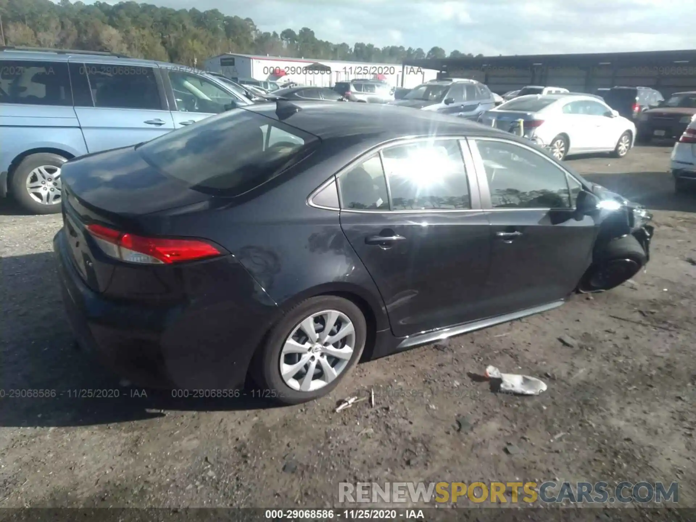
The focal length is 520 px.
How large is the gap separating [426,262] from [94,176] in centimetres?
204

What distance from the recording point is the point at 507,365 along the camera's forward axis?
3.67 meters

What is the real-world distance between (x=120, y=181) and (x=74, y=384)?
1270mm

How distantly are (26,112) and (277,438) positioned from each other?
5.32 meters

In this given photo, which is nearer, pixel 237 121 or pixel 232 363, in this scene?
pixel 232 363

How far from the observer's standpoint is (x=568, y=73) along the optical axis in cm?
3572

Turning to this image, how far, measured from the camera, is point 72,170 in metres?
3.22

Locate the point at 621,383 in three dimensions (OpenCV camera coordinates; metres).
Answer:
(1.86, 0.83, 3.53)

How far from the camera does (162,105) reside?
672cm

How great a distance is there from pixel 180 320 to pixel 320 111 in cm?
177

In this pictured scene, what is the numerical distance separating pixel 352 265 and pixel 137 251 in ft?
3.67

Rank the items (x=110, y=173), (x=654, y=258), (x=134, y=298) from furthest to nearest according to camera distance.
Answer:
1. (x=654, y=258)
2. (x=110, y=173)
3. (x=134, y=298)

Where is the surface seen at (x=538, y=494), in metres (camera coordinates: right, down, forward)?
(0.95, 1.17, 2.59)

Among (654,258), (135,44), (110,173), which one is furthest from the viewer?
(135,44)

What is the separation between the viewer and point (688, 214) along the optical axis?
26.0 feet

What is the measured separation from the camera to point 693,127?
8.34m

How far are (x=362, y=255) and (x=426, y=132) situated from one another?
990mm

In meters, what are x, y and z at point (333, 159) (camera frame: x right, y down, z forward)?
(-0.08, -0.57, 2.94)

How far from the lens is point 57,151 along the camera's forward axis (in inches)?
243

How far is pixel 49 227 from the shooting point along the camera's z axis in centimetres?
574

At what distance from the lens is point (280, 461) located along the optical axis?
2680mm

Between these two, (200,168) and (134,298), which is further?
(200,168)
